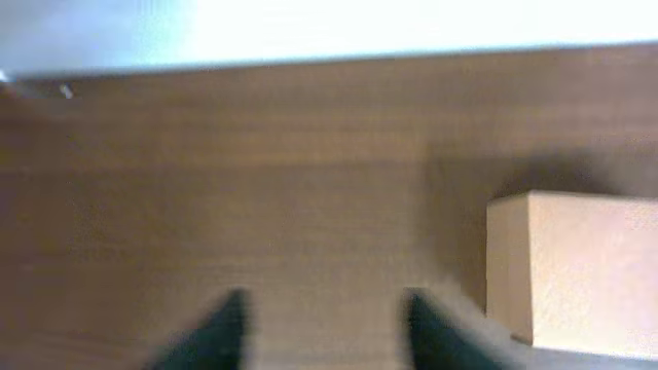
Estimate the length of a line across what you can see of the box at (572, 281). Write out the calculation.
True size ≈ 13.8 cm
Edges: (572, 193), (572, 349)
Size in the image = 349 - 193 = 156 px
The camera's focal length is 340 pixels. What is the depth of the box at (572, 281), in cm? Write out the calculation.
Depth = focal length × true size / size in the image = 340 × 13.8 / 156 = 30.1 cm
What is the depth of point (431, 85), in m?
0.45
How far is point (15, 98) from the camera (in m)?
0.49
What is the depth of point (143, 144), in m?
0.46
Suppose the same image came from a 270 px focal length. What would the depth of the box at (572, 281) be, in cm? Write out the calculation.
Depth = focal length × true size / size in the image = 270 × 13.8 / 156 = 23.9 cm
